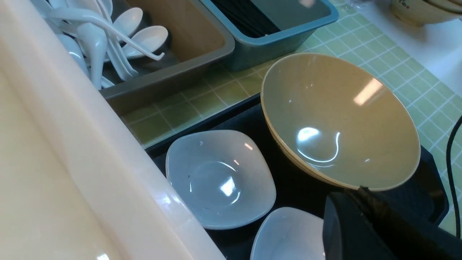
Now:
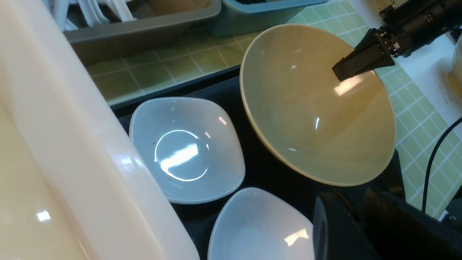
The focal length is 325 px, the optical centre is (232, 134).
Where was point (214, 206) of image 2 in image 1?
[251, 229]
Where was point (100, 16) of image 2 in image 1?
[130, 69]
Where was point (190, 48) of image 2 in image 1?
[212, 84]
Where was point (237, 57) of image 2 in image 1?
[257, 86]
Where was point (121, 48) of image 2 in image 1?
[151, 95]
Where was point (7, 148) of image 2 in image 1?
[64, 196]
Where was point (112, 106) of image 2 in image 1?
[148, 148]
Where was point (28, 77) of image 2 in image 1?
[76, 134]
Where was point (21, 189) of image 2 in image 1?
[79, 230]
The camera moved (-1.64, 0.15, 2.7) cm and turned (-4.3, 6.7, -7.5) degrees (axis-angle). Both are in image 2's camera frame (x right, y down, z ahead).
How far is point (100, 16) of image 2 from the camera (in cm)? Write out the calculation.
Match in image 1: (130, 69)
Lens distortion: small
With the camera's turn undone = (130, 69) rotated by (4.3, -6.7, 7.5) degrees = (96, 23)
Disparity in y = 23 - 16 = 7 px, too small to triangulate
Depth: about 41.3 cm
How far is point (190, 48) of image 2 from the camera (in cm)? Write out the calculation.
Match in image 1: (212, 84)
Lens distortion: small
With the camera's turn undone = (212, 84) rotated by (4.3, -6.7, 7.5) degrees = (181, 53)
Disparity in x = 181 - 190 = -9 px, too small to triangulate
Depth: about 47.1 cm
